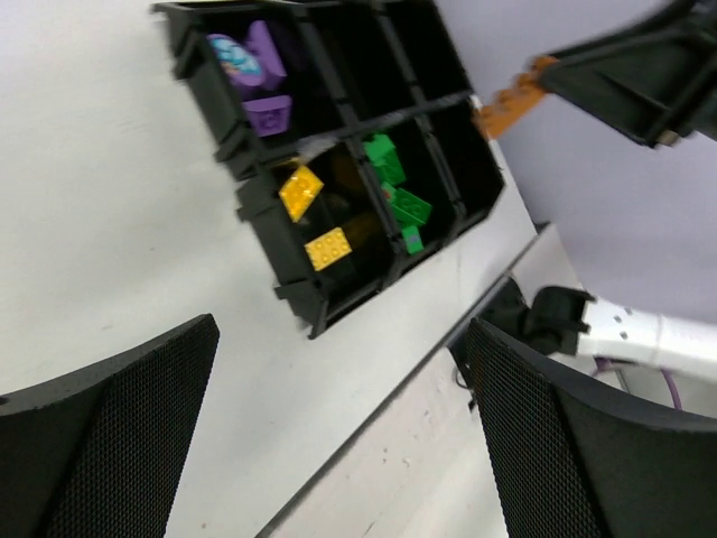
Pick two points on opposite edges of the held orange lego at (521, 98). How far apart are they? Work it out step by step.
Actual span ≈ 2.1 cm
Edge pixels: (509, 85), (530, 109)
Span in pixels = √((530 - 509)² + (109 - 85)²) = 32 px
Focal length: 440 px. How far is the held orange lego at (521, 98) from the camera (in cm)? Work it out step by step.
Distance from the camera = focal length × actual span / span in pixels = 440 × 2.1 / 32 = 28.9 cm
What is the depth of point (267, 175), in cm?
38.5
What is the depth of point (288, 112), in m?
0.490
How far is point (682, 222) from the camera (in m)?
0.682
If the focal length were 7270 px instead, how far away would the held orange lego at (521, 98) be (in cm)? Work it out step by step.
Distance from the camera = focal length × actual span / span in pixels = 7270 × 2.1 / 32 = 477.1 cm
